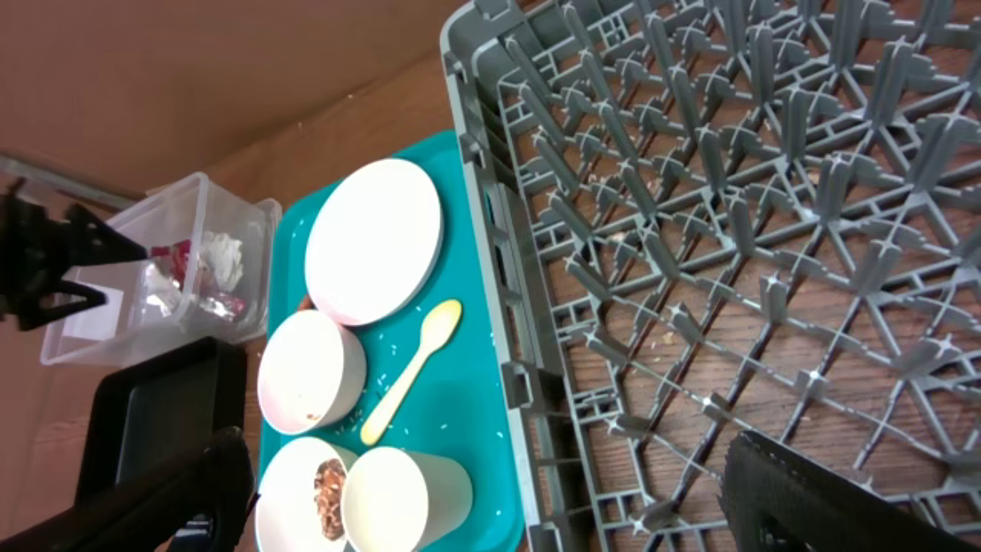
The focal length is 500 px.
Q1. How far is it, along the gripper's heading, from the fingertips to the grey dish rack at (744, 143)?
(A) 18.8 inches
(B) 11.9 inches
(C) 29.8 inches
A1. (B)

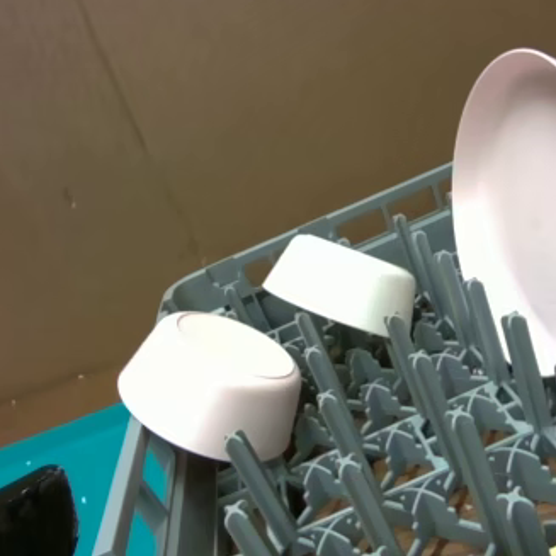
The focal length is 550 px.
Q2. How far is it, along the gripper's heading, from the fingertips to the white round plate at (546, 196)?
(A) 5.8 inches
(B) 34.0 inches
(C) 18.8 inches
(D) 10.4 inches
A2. (D)

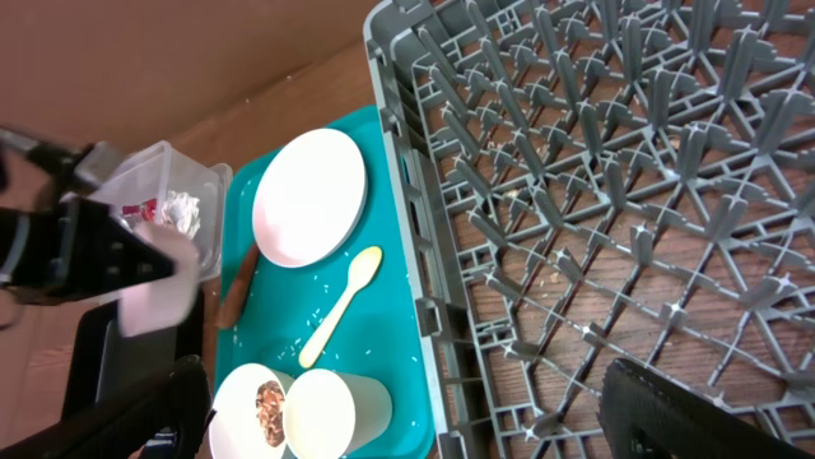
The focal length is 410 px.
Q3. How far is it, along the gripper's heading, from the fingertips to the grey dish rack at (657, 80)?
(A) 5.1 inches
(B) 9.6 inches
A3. (B)

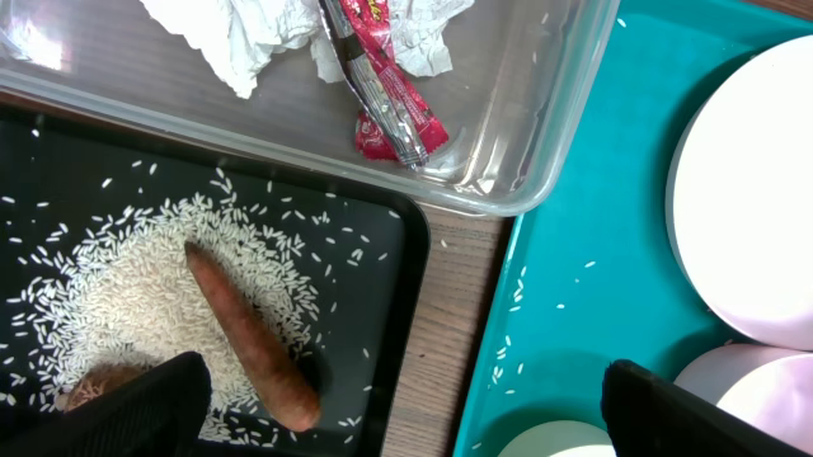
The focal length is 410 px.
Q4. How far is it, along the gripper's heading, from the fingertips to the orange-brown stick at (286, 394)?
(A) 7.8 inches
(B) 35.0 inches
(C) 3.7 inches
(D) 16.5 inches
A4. (C)

